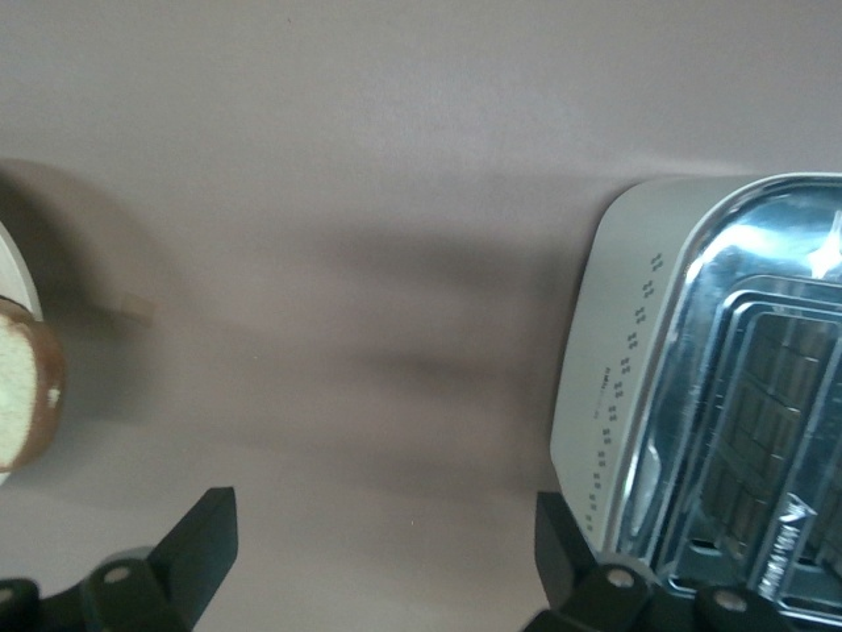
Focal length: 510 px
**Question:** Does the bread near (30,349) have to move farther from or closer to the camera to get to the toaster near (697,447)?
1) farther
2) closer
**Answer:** 2

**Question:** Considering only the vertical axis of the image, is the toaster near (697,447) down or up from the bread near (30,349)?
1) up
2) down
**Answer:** 2

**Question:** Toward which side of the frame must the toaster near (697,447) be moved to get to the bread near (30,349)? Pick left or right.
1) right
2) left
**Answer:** 2

